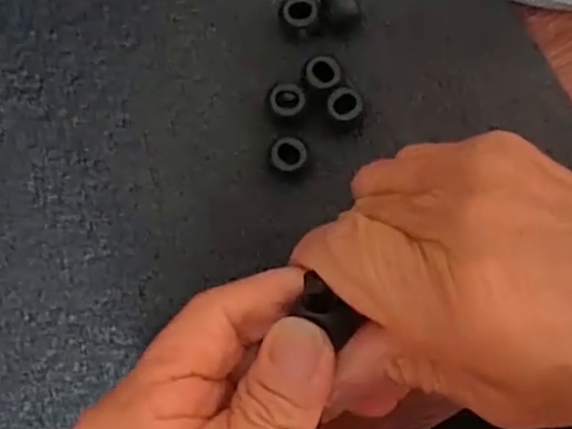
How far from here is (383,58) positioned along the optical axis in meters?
0.261

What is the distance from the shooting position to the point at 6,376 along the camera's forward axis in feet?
0.800

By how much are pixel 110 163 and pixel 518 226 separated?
171 mm

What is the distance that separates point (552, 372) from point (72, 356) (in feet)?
0.587

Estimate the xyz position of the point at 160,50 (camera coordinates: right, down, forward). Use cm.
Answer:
(-5.2, -6.9, 26.4)

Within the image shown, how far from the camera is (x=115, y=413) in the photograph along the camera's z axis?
0.155m

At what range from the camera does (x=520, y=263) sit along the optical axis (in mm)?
138

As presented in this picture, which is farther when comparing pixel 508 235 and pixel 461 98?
pixel 461 98

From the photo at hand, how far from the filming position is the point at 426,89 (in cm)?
25.8

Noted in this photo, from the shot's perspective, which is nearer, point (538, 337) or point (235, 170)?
point (538, 337)

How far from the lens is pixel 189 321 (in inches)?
6.71

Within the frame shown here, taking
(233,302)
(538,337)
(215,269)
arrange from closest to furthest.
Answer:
(538,337), (233,302), (215,269)

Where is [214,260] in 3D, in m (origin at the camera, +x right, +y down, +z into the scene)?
(-0.028, 0.018, 0.248)

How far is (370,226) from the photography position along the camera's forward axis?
162 millimetres

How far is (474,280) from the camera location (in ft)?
0.437

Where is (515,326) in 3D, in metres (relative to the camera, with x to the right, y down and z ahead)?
(0.050, 0.024, 0.133)

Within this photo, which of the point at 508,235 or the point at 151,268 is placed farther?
the point at 151,268

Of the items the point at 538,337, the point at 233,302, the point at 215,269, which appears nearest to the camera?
the point at 538,337

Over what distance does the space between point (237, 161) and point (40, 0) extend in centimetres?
11.0

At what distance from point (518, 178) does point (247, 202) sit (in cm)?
12.1

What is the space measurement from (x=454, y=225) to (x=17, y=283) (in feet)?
0.589

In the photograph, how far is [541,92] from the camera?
25.5 cm

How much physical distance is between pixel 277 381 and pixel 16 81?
0.575 feet
